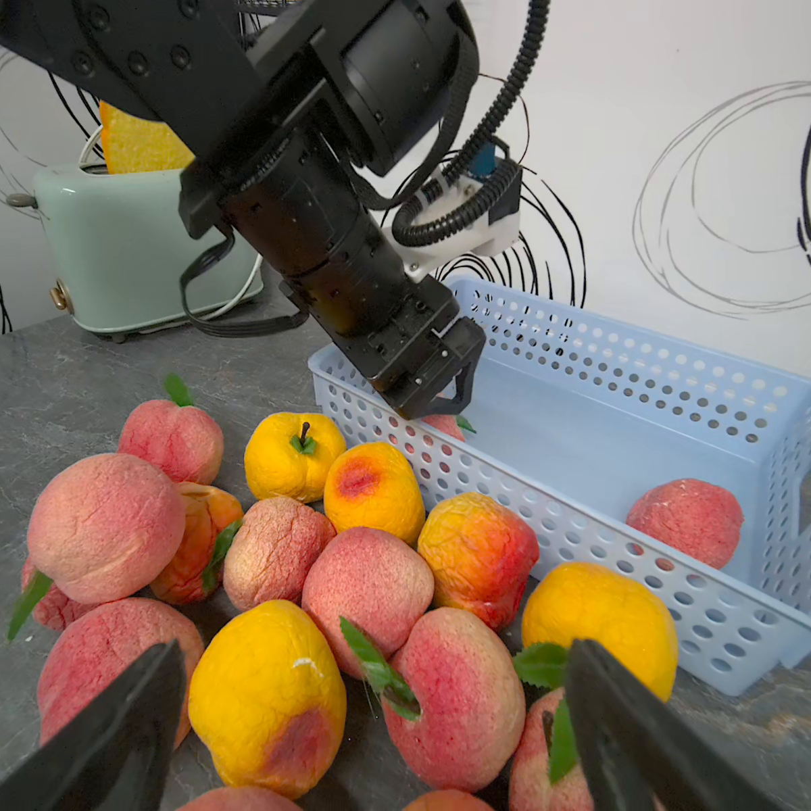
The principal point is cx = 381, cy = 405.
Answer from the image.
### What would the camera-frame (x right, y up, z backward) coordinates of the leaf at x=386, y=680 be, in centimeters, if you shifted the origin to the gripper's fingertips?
[0.5, -6.6, -10.9]

